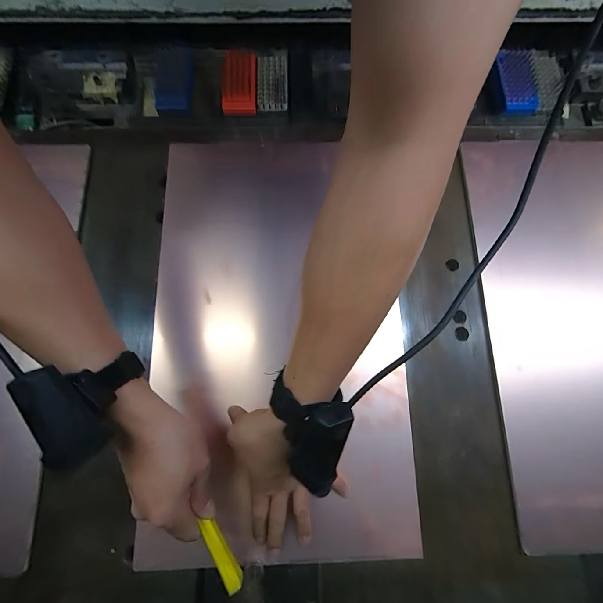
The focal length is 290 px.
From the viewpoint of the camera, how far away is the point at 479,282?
42.4 cm

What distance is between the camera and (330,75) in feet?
1.640

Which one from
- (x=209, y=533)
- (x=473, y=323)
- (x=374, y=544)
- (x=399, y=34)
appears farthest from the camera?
(x=473, y=323)

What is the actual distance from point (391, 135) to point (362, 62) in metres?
0.047

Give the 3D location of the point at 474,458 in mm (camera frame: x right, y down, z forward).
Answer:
(226, 206, 373)

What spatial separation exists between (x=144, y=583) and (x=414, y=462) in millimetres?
360

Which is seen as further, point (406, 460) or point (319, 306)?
point (406, 460)

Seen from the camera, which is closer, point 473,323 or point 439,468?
point 439,468

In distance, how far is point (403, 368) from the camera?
15.47 inches

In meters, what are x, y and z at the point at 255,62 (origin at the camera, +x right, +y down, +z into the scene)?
(-0.079, -0.412, 0.490)

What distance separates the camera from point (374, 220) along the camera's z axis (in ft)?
0.594

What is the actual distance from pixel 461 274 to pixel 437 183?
299 millimetres

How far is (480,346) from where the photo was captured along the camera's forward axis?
40.7 centimetres

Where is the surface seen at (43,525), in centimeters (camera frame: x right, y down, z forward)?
(-31.9, 27.7, 35.2)

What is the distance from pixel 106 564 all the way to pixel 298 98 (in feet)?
2.381

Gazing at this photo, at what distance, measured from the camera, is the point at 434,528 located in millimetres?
365

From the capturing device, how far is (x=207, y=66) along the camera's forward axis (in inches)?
20.20

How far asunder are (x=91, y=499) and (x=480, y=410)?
51.9 cm

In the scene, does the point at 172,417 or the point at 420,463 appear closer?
the point at 172,417

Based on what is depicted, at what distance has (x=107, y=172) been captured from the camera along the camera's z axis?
1.519 feet

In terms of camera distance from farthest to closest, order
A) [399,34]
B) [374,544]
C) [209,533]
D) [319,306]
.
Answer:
1. [374,544]
2. [209,533]
3. [319,306]
4. [399,34]

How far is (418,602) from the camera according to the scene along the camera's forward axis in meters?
0.344

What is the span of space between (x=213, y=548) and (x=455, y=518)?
0.978 feet
